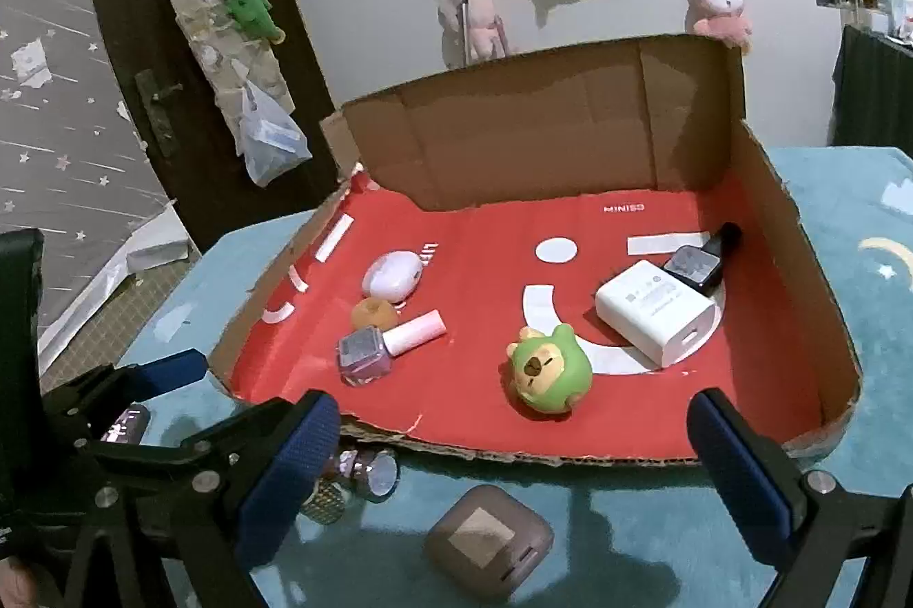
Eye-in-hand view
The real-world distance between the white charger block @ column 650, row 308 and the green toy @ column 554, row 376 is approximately 6.8 centimetres.
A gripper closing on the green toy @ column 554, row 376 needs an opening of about 3.9 centimetres.
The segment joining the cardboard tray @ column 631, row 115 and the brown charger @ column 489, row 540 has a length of 31.3 centimetres.
